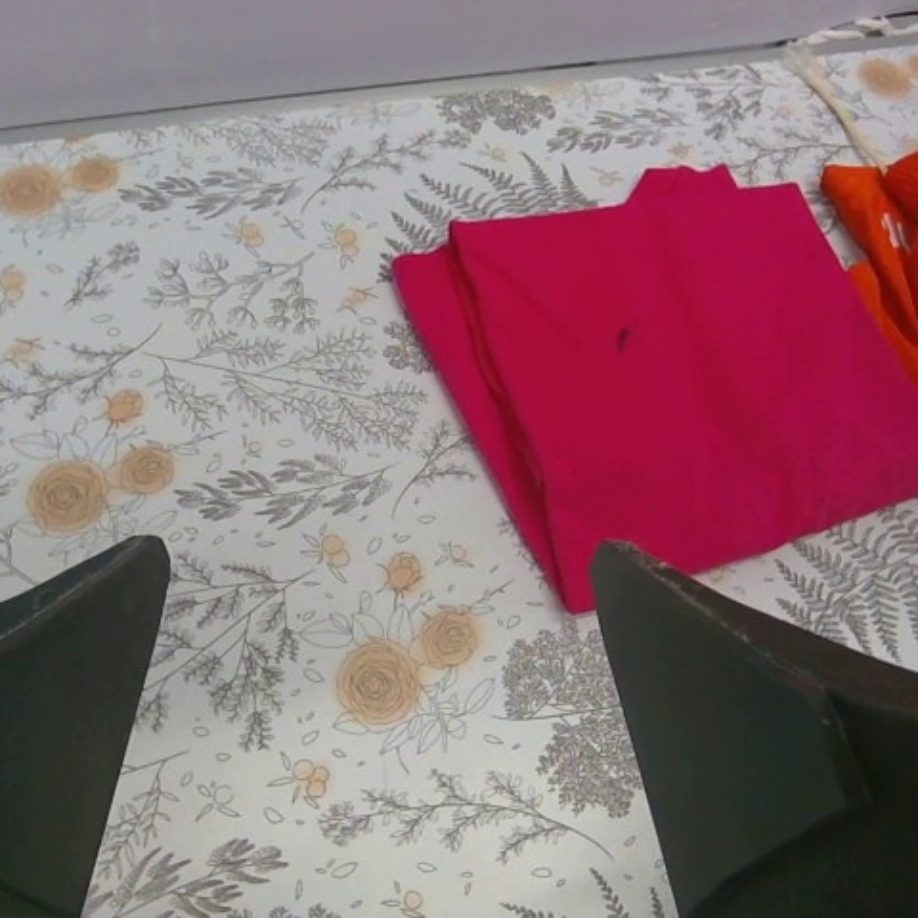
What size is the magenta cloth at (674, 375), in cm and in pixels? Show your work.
Actual size ≈ 21.7 cm
Opposite edges: (593, 211), (762, 550)
Size in pixels = √((762 - 593)² + (550 - 211)²) = 379 px
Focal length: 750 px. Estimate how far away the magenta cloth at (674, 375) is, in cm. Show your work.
Distance = focal length × actual size / size in pixels = 750 × 21.7 / 379 = 42.9 cm
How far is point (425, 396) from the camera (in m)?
0.417
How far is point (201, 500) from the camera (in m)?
0.383
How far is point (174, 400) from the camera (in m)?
0.404
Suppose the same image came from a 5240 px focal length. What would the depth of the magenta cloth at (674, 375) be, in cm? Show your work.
Distance = focal length × actual size / size in pixels = 5240 × 21.7 / 379 = 300.0 cm
